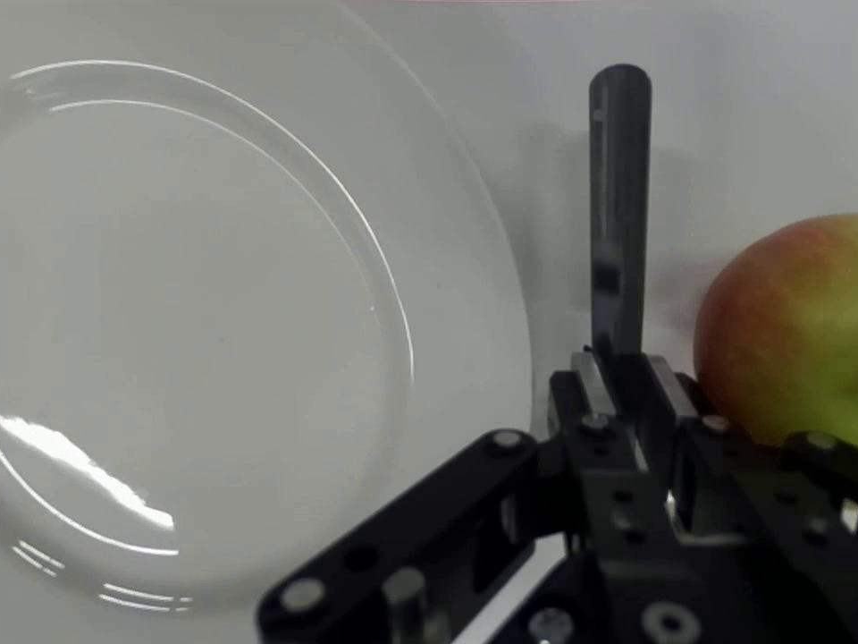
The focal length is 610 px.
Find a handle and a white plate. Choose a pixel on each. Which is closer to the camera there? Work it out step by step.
Handle: pixel (620, 224), depth ≈ 16.5 cm
White plate: pixel (464, 358), depth ≈ 19.6 cm
Depths: 16.5 < 19.6
Answer: handle
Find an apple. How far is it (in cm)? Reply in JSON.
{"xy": [857, 349], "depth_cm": 12.7}
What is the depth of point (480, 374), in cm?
19.7
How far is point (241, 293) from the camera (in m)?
0.196
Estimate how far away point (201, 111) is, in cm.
18.0
